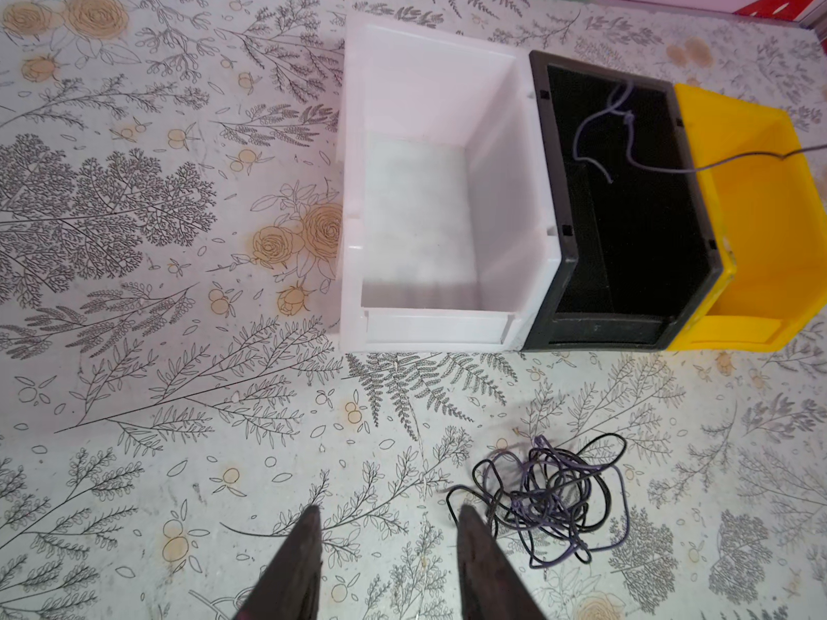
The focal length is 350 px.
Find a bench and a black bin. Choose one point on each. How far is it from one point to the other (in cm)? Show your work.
Bench: pixel (125, 375), depth ≈ 20.0 cm
Black bin: pixel (652, 241), depth ≈ 25.0 cm
Offset in the image plane ≈ 35.2 cm
Depth offset = 25.0 − 20.0 = 5.0 cm
Straight-line distance = √(offset in the image plane² + depth offset²) = √(35.2² + 5.0²) = 35.6 cm
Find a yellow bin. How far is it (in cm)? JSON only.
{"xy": [769, 226], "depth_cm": 28.0}
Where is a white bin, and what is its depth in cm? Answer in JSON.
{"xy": [447, 70], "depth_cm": 23.0}
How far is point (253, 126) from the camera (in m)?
0.25
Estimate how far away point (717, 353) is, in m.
0.30
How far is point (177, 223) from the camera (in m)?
0.23
